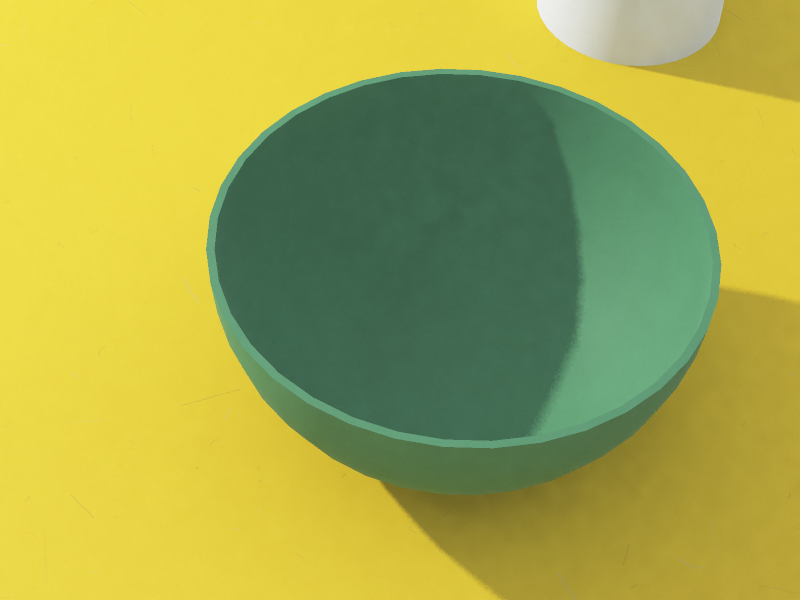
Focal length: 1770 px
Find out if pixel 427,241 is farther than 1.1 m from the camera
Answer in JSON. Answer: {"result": false}
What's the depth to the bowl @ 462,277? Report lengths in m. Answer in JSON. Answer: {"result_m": 0.717}
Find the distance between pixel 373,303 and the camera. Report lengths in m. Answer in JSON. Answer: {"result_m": 0.707}
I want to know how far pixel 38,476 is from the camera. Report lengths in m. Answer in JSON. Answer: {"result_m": 0.655}
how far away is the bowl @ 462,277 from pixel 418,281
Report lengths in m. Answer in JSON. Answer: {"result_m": 0.018}
